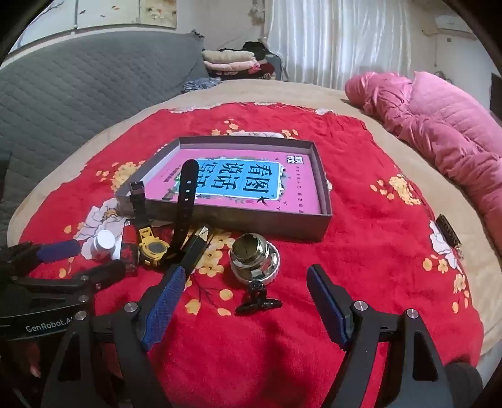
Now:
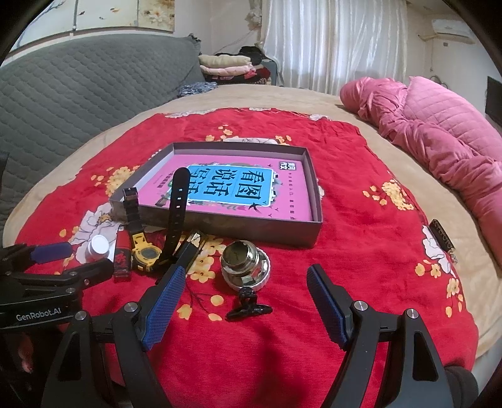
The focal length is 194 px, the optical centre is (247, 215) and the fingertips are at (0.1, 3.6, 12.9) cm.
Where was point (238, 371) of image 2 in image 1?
[246, 366]
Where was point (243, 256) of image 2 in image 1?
[253, 249]
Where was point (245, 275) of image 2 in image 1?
[255, 269]
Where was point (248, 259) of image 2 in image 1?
[258, 253]
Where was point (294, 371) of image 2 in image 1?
[303, 366]
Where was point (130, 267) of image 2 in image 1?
[137, 262]
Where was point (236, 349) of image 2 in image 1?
[244, 344]
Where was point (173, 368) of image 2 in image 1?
[180, 364]
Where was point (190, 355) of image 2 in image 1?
[198, 351]
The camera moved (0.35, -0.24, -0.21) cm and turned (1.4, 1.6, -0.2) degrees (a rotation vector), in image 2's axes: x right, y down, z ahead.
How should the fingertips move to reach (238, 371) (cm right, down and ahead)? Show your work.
In image 1: (246, 366)
Lens distortion: too large to triangulate
Depth: about 11.9 cm
Right of the camera: about -0.7 cm
Down from the camera: about 12.6 cm
From the fingertips = (right, down, depth) - fingertips = (-0.7, 12.6, 11.9) - (0.1, 3.6, 12.9) = (-0.8, 9.0, -1.0) cm
Between the fingers? no
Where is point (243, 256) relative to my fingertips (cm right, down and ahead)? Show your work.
In image 1: (253, 249)
Lens distortion: small
Corrected for the turn = (253, 249) rotated by (-1.4, -1.6, 0.2) degrees = (247, 254)
Parallax in x = 247 - 243 = 4 px, too small to triangulate
Depth: about 17.1 cm
Right of the camera = (x - centre x) * depth / focal length = (243 - 247) * 17.1 / 194 = -0.4 cm
Down from the camera = (y - centre y) * depth / focal length = (256 - 215) * 17.1 / 194 = 3.6 cm
From the fingertips = (right, down, depth) - fingertips = (-0.4, 3.6, 17.1) - (0.1, 3.6, 12.9) = (-0.5, 0.0, 4.2) cm
Between the fingers? no
